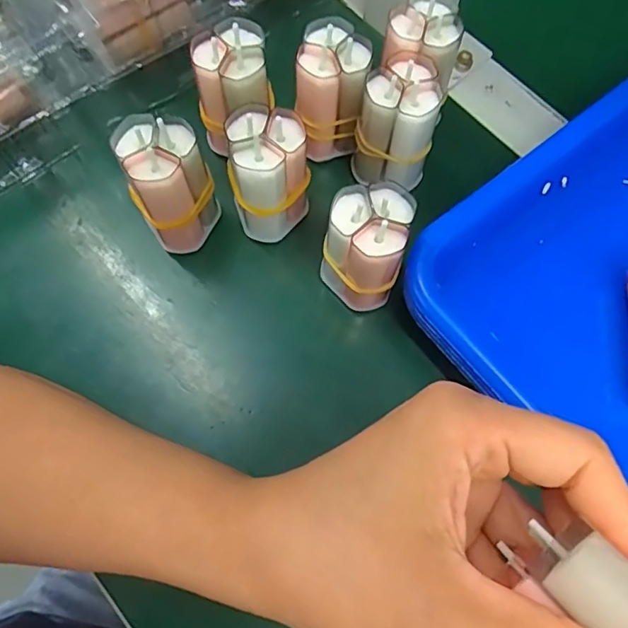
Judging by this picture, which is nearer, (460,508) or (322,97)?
(460,508)

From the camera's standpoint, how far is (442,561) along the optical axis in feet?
0.443

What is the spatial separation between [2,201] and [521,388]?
27.8 centimetres

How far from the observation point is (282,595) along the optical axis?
14.1 centimetres

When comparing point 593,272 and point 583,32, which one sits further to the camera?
point 583,32

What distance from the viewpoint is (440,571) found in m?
0.134

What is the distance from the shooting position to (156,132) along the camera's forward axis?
0.724 ft

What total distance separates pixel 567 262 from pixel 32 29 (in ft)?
0.929

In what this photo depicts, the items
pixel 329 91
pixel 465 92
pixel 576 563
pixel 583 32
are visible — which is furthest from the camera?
pixel 583 32

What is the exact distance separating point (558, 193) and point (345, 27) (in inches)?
5.12

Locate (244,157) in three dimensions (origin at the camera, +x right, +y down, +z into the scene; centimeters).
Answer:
(-2.9, -6.6, 22.5)

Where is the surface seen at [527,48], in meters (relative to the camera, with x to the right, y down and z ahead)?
(0.202, -0.251, 0.505)

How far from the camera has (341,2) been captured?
1.075 ft

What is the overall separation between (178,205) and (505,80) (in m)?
0.206

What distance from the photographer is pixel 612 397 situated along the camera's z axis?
25.1 cm

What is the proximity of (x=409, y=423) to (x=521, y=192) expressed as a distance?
153mm

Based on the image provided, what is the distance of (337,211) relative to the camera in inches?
8.57

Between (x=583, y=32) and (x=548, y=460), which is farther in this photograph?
(x=583, y=32)

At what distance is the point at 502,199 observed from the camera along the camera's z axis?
0.250 meters

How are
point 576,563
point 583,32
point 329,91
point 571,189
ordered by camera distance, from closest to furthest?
point 576,563
point 329,91
point 571,189
point 583,32

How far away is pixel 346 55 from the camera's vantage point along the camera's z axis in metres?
0.240

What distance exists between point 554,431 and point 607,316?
14.0cm

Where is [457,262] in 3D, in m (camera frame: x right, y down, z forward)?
(0.065, -0.024, 0.242)
